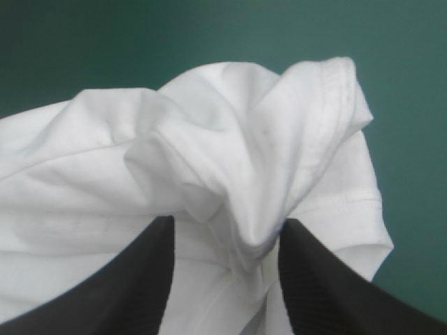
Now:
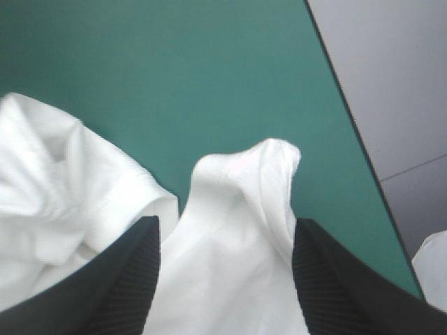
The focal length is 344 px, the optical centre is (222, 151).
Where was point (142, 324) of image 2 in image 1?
on the gripper
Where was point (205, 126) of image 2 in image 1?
out of view
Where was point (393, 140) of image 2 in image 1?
out of view
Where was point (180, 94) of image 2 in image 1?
out of view
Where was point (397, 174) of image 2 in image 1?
out of view
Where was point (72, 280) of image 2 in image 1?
on the gripper
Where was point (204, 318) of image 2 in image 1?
out of view
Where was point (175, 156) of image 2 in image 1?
out of view
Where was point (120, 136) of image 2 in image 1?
out of view
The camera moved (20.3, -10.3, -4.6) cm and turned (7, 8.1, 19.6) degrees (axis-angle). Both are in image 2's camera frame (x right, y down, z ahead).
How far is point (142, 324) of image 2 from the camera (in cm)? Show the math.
Same point in image 1: it moves with the camera, so can't triangulate
Estimated depth ≈ 10.3 cm
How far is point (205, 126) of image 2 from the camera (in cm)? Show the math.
Same point in image 1: out of view, so can't triangulate
Estimated depth ≈ 22.6 cm
